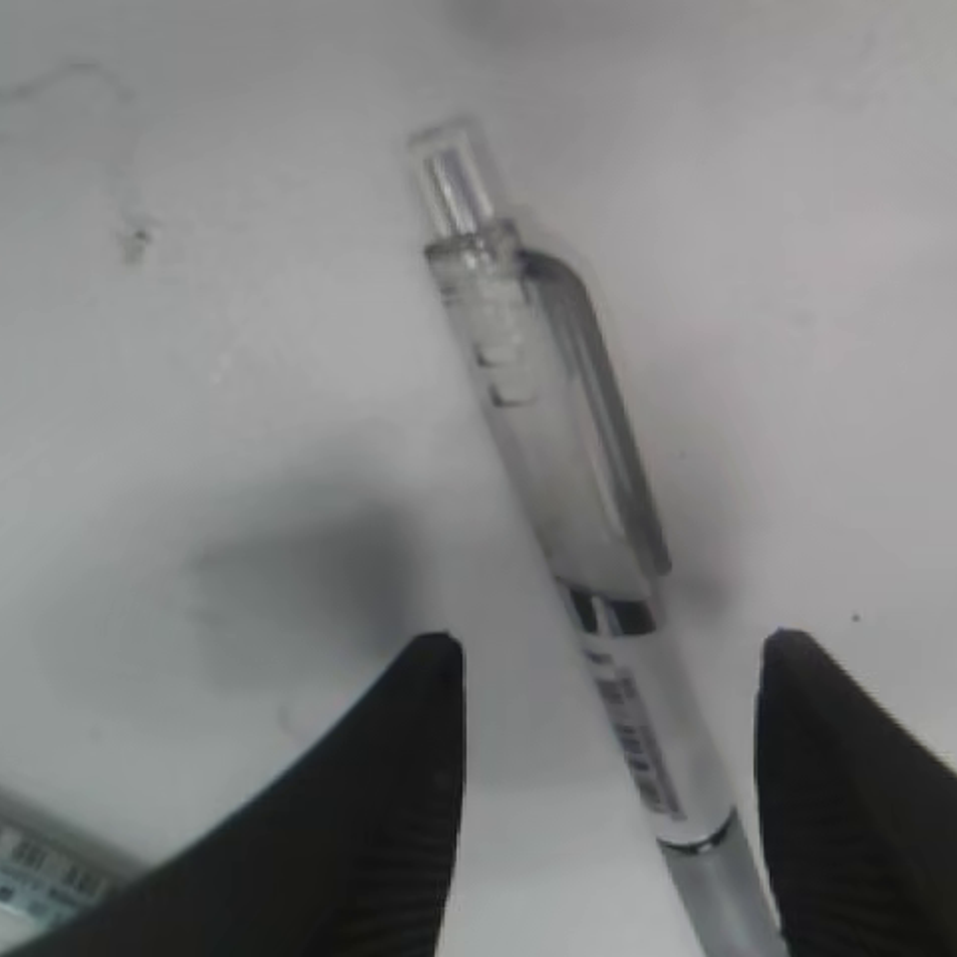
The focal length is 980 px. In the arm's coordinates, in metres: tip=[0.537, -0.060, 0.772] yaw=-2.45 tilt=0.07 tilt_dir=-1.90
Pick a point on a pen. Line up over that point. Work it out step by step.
Pen: at (519, 308)
Where the gripper would land: (609, 693)
Error right in the image ~ -0.011 m
Error up in the image ~ 0.048 m
Image right, in the arm's axes = (cos(yaw), sin(yaw)) = (cos(-2.45), sin(-2.45)) = (-0.770, -0.638)
Image up, in the arm's axes = (-sin(yaw), cos(yaw)) = (0.638, -0.770)
Move = error right * image right + error up * image up = -0.011 * (-0.770, -0.638) + 0.048 * (0.638, -0.770) = (0.039, -0.030) m
Target = tip + move = (0.537, -0.060) + (0.039, -0.030) = (0.576, -0.090) m
Distance to move = sqrt(0.039**2 + (-0.030)**2) = 0.049 m
Lined up to begin with (within 0.02 m)? 0.049 >= 0.02, so no
